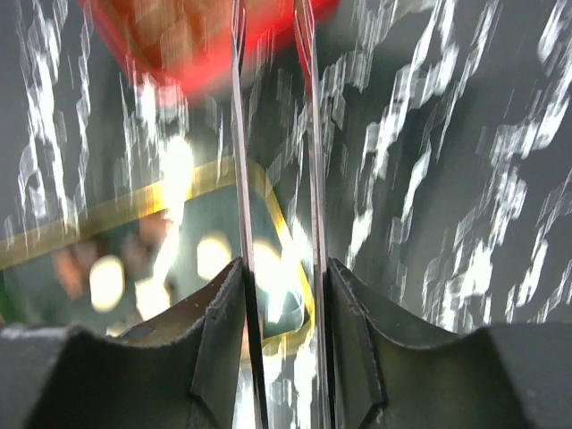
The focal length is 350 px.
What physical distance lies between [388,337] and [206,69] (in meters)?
0.302

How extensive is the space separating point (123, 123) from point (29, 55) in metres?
0.101

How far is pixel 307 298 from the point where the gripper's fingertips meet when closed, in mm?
218

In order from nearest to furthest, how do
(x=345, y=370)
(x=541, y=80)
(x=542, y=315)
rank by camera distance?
(x=345, y=370), (x=541, y=80), (x=542, y=315)

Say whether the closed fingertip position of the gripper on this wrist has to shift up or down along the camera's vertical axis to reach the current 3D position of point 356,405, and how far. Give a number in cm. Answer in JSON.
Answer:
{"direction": "down", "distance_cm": 2.4}

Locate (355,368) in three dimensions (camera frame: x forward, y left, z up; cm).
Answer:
(7.9, -1.5, -3.4)

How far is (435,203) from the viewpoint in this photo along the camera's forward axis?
0.330 m

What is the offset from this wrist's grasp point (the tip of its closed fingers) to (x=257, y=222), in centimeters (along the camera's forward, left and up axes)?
(18.9, 2.9, 1.6)

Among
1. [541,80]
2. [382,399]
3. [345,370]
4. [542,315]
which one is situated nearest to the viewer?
[382,399]

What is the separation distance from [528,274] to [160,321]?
1.234 feet

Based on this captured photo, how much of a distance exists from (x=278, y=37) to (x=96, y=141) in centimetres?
19.5

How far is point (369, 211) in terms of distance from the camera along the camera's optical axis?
33.6 cm

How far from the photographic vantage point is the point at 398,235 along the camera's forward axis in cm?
34.0

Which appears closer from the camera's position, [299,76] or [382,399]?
[382,399]

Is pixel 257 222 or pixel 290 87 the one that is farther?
pixel 257 222

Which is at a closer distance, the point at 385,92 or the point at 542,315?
the point at 385,92

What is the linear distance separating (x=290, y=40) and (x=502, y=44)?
0.592 ft

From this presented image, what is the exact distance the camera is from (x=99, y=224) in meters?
0.347

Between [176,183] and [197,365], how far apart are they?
290mm

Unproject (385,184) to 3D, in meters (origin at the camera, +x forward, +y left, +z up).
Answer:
(0.328, -0.090, 0.032)

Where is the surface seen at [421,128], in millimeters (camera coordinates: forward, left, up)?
(314, -119, 81)

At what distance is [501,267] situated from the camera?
0.343m

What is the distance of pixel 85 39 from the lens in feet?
1.011

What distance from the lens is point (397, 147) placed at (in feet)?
1.047

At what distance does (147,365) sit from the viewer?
1.82 inches

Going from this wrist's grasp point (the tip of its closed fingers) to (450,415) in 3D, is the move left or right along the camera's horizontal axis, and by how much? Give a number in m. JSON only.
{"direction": "right", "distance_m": 0.021}

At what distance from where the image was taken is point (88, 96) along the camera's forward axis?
32.1cm
